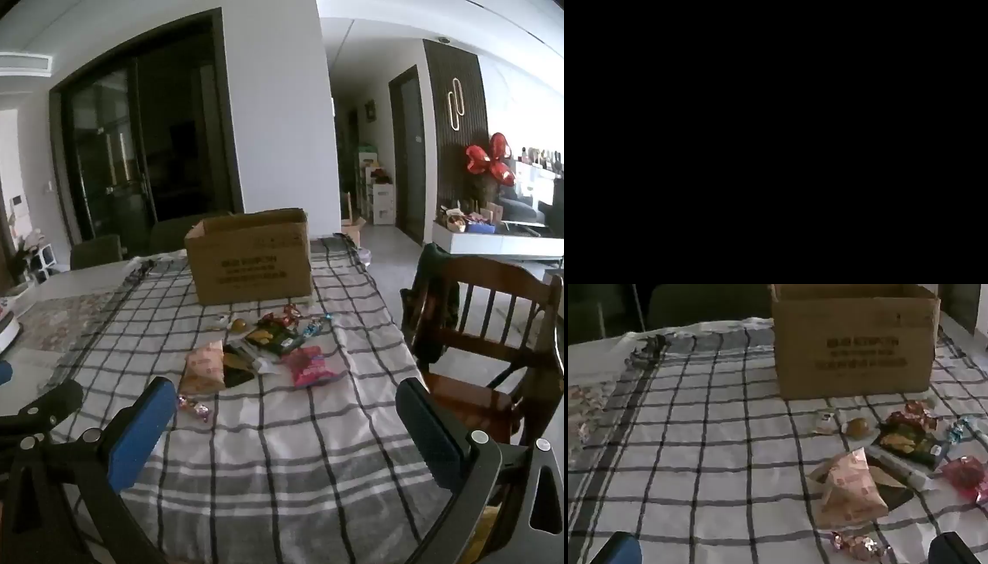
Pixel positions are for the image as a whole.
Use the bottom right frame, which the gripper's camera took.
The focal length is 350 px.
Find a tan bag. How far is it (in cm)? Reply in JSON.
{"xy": [848, 489], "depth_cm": 33.0}
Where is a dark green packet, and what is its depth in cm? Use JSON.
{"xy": [907, 440], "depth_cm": 41.1}
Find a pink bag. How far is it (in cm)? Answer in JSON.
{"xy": [975, 478], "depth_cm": 33.2}
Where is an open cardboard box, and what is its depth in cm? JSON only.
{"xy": [854, 336], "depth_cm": 45.9}
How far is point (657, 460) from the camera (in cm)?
43.0
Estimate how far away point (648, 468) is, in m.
0.418
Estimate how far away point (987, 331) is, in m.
2.415
